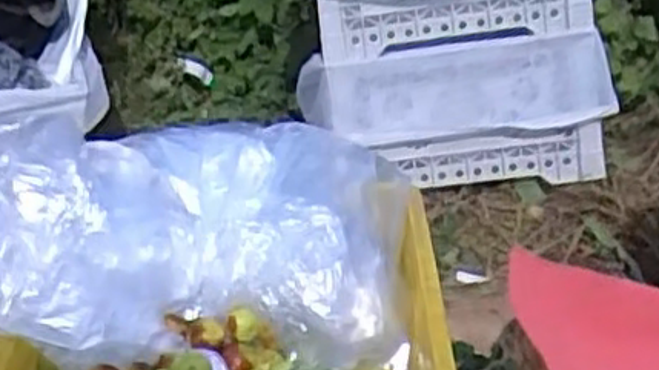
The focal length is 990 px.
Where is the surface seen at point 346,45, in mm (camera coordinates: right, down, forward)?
(25, -221, 1574)

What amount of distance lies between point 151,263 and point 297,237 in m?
0.132

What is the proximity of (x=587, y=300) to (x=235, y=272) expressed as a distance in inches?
12.62

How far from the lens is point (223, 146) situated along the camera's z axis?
3.374 ft

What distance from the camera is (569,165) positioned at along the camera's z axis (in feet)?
5.274

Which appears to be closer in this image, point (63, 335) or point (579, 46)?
point (63, 335)

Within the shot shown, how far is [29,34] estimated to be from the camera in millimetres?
1465

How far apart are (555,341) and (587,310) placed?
0.051 metres

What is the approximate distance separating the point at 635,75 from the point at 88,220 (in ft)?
4.974

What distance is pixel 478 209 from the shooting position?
151.7cm

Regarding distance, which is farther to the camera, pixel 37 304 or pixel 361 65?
pixel 361 65

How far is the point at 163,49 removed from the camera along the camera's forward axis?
2038 millimetres

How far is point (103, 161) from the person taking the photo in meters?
0.922

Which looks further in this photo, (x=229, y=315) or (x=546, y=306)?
(x=229, y=315)

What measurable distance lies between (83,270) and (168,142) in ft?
0.665

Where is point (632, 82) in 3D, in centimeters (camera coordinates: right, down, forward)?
(60.0, -20.7, 207.0)

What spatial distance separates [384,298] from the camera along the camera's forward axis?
922mm

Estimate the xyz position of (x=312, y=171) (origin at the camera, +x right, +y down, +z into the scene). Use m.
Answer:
(-0.017, -0.013, 0.967)

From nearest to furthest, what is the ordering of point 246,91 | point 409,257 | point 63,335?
point 63,335, point 409,257, point 246,91

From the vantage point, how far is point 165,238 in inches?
34.63

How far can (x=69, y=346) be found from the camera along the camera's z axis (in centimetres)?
78.5

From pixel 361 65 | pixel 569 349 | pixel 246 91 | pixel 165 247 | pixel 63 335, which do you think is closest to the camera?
pixel 569 349

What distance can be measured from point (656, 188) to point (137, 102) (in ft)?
3.143
